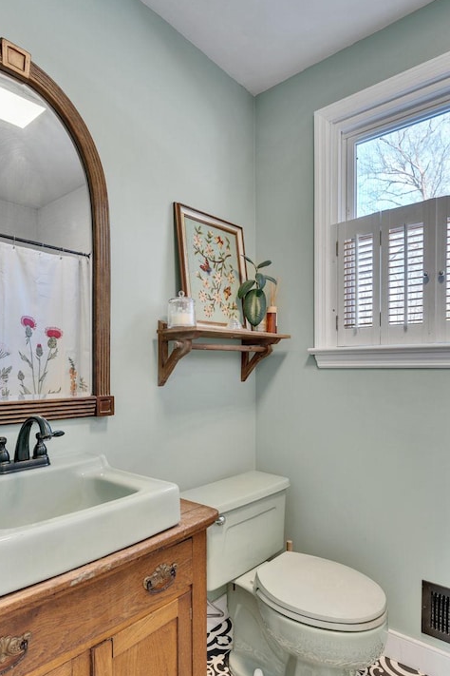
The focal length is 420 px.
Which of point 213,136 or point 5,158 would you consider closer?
point 5,158

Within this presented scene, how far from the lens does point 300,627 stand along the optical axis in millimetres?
1281

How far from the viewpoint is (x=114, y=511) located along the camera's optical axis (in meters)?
0.93

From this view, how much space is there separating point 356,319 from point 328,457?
2.09 feet

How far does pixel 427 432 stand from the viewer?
5.52 feet

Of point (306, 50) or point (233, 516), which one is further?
point (306, 50)

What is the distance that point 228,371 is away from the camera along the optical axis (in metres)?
2.05

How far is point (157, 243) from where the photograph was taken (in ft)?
5.71

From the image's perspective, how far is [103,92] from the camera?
5.18ft

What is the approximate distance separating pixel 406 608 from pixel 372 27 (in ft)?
7.87

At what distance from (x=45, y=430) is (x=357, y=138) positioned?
6.03 feet

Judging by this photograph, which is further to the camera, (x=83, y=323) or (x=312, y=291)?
(x=312, y=291)

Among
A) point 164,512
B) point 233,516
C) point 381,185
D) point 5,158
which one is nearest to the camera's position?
point 164,512

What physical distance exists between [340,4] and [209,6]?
0.51m

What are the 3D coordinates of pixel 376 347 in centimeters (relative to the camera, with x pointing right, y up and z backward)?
(62, -5, -178)

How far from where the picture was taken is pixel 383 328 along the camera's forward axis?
1.85 meters

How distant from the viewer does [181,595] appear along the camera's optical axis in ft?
3.69

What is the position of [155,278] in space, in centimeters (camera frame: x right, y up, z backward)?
(-28, 23, -172)

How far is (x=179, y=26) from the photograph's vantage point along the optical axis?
73.7 inches

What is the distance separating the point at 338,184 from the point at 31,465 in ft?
5.70

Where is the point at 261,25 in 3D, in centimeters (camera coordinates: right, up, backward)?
(15, 128, -188)

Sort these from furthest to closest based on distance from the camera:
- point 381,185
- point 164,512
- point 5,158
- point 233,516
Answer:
point 381,185 → point 233,516 → point 5,158 → point 164,512

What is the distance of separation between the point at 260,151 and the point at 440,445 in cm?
165
